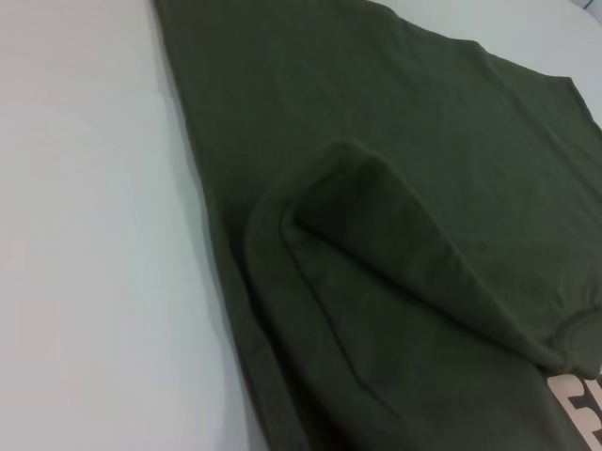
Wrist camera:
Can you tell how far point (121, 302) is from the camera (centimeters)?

21.6 cm or so.

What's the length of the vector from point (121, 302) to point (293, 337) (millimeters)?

Estimated: 72 mm.

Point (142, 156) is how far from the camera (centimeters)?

I'd estimate 26.8 cm.

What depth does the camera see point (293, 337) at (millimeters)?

Roughly 242 mm.

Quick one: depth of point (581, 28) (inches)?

It's 35.7 in away.

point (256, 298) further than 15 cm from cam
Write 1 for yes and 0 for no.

1

